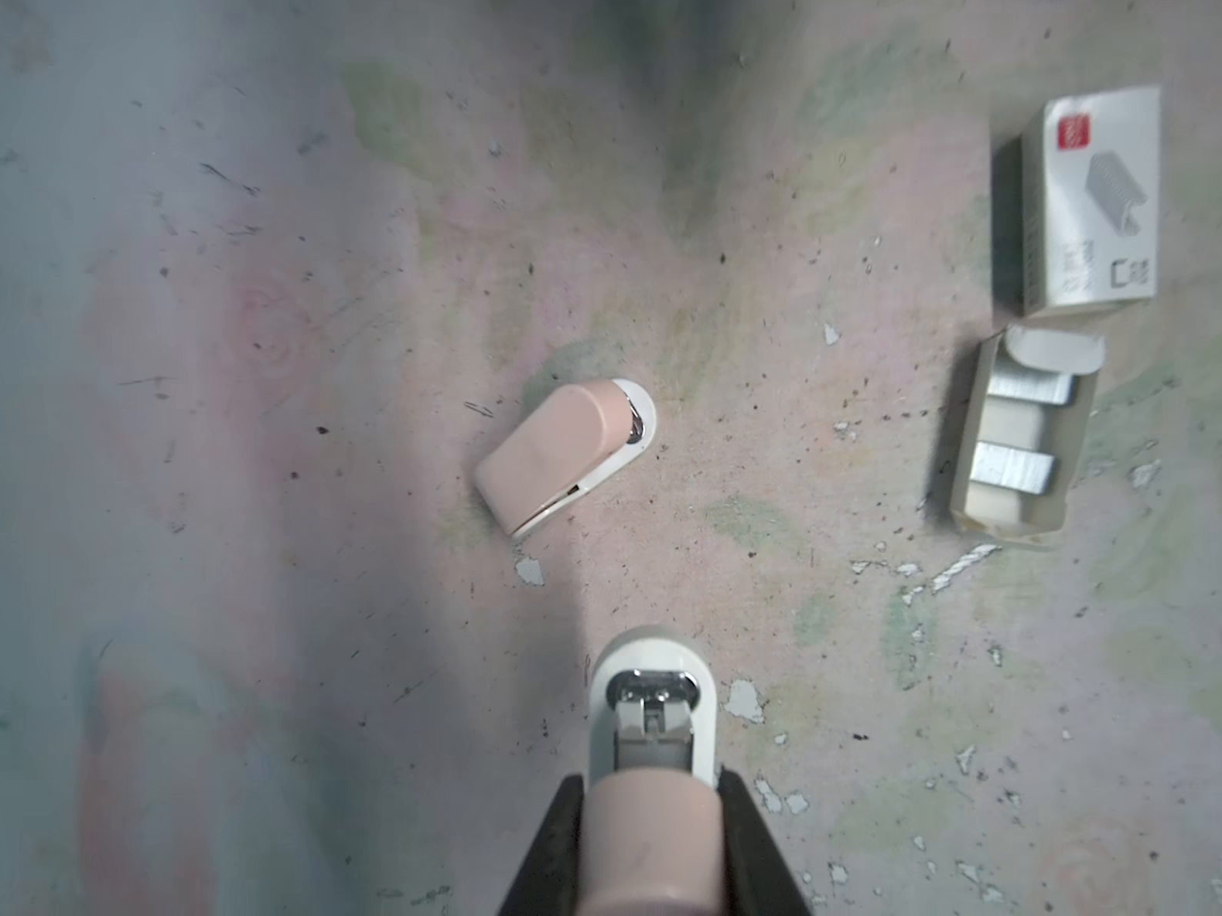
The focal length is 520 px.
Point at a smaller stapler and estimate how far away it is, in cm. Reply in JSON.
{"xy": [592, 427], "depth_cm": 14.5}
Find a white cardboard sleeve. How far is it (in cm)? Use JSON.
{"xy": [1092, 144], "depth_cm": 14.9}
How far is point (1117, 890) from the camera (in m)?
0.185
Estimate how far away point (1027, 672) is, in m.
0.181
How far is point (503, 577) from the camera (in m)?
0.206
